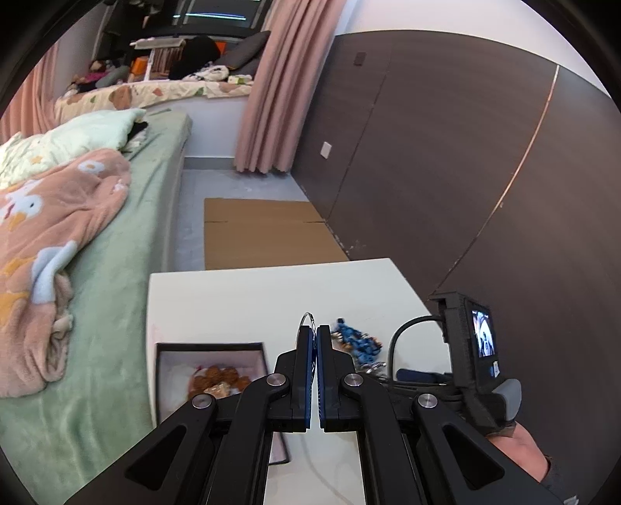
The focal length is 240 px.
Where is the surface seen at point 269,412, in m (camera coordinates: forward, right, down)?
(0.067, -0.014, 0.046)

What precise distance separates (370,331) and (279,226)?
0.99 metres

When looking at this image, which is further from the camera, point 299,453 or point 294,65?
point 294,65

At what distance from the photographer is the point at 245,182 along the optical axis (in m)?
1.50

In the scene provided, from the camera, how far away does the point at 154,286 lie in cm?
27.6

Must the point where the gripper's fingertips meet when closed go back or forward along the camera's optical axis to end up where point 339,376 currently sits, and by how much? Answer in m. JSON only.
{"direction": "back", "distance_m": 0.045}

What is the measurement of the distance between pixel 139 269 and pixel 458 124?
3.050 feet

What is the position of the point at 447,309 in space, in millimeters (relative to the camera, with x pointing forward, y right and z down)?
(174, 112, 32)

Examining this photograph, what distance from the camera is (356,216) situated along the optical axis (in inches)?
44.12

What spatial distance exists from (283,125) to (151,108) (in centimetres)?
91.6

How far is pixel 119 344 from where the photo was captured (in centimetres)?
20.6

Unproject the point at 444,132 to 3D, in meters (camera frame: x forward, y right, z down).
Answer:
(0.633, 0.456, -0.473)

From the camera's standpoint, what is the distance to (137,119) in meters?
0.57

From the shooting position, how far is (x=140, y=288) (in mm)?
274

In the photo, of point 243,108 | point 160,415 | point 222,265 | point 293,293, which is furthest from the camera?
point 243,108

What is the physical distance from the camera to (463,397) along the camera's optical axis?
132mm

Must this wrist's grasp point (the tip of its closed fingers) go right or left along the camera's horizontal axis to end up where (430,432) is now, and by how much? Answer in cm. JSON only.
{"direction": "right", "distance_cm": 3.4}

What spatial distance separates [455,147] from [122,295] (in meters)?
0.93

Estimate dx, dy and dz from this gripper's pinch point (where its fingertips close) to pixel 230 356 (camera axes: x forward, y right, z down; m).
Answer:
(0.081, -0.079, 0.048)

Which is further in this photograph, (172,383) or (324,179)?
(324,179)

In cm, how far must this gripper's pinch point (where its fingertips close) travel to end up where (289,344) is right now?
17.0

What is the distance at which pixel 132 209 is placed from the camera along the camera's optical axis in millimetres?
376

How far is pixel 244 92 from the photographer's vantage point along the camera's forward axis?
3.924 ft

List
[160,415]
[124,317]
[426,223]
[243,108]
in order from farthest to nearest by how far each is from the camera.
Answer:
[243,108]
[426,223]
[124,317]
[160,415]

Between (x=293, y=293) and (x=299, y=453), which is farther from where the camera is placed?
(x=293, y=293)

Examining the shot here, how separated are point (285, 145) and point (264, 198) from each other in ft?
1.47

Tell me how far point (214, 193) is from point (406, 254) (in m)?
1.12
